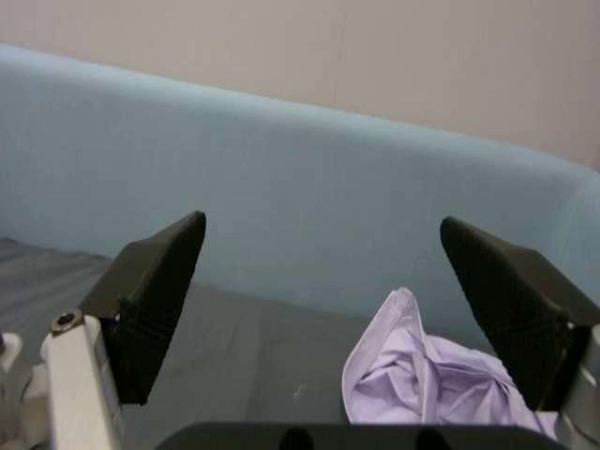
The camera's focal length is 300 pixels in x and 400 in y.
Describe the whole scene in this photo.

A crumpled pale purple cloth lies on a dark grey fabric surface, with a light blue padded panel behind it and a beige wall above. Two dark gripper fingers reach in from the left and right sides.

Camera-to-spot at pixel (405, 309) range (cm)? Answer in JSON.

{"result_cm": 53.1}

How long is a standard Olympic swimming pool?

50 metres

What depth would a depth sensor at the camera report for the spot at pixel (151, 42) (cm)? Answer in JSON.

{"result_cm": 82.1}

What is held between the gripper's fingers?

Nothing, the fingers are open.

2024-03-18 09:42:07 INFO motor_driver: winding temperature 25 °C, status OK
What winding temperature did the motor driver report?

25 °C

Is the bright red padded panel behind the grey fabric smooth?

The panel is light blue, not red, and looks smooth.

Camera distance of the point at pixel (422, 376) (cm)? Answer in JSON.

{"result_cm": 45.6}

